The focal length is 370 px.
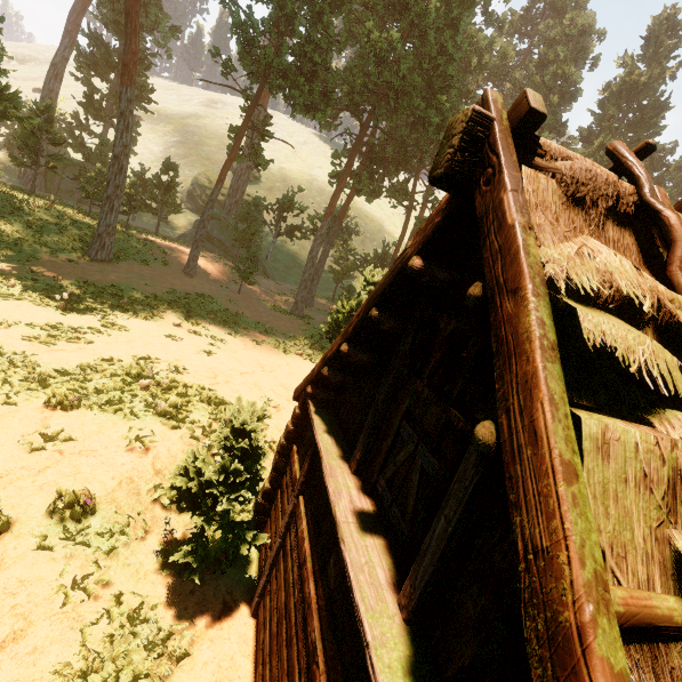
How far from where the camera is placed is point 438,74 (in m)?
23.6

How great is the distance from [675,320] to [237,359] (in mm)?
15580

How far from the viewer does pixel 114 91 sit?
36684 mm

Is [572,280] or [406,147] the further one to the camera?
[406,147]

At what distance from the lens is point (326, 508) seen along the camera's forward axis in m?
4.81

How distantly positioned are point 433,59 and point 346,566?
28.2m

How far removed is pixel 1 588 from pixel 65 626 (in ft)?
3.54

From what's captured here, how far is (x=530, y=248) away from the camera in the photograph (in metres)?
2.36

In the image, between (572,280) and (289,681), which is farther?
(289,681)

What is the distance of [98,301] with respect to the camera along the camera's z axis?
55.3ft

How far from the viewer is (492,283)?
2.48m

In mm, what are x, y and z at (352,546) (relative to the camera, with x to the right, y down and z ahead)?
(113, 2049, 3583)

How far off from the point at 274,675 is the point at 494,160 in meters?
6.46

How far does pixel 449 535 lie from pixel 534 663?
136cm

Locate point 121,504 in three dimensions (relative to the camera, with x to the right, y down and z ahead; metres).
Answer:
(-4.27, 3.19, 7.03)

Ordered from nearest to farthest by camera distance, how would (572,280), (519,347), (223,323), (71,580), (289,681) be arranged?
(519,347)
(572,280)
(289,681)
(71,580)
(223,323)

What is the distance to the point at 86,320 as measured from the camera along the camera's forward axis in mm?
14616

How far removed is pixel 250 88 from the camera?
2075 cm

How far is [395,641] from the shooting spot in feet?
9.05

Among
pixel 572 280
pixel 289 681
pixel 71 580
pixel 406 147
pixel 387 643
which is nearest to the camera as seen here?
pixel 572 280

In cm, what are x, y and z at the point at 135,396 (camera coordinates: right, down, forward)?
(-554, 152, 982)

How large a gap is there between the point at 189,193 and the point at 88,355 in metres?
40.8

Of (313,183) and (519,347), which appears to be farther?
(313,183)
